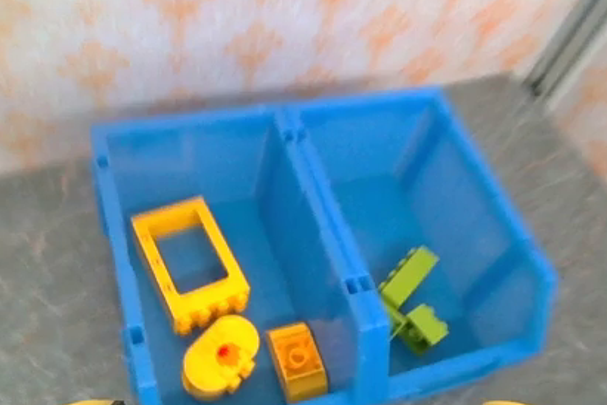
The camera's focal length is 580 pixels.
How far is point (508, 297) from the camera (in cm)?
46.5
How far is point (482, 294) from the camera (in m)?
0.497
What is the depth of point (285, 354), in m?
0.459
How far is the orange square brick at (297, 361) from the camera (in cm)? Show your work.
Actual span ≈ 3.7 cm
Opposite edges: (275, 369), (319, 354)
Span in pixels = √((319 - 275)² + (369 - 354)²) = 46 px
Distance = focal length × actual span / span in pixels = 580 × 3.7 / 46 = 46.7 cm
